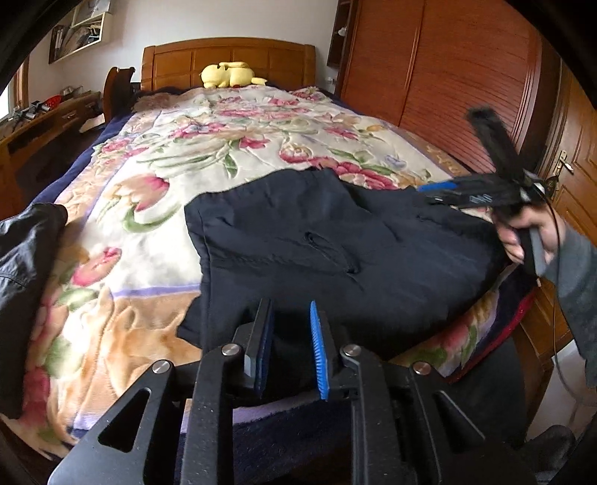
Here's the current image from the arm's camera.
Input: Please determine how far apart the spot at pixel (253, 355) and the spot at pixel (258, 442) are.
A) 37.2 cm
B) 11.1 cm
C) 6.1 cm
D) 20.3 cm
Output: B)
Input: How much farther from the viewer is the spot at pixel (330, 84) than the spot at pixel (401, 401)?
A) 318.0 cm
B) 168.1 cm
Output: B)
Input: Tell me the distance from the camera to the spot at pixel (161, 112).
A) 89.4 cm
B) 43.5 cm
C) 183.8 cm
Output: A)
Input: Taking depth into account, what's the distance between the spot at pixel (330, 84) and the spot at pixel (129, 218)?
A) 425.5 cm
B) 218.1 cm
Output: B)
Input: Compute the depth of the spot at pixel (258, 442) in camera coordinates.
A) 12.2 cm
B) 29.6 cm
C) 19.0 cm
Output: A)
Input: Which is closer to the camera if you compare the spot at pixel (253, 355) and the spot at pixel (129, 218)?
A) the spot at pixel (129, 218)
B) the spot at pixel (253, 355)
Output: B)
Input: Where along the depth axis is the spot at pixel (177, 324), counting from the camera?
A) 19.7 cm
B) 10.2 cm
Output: A)
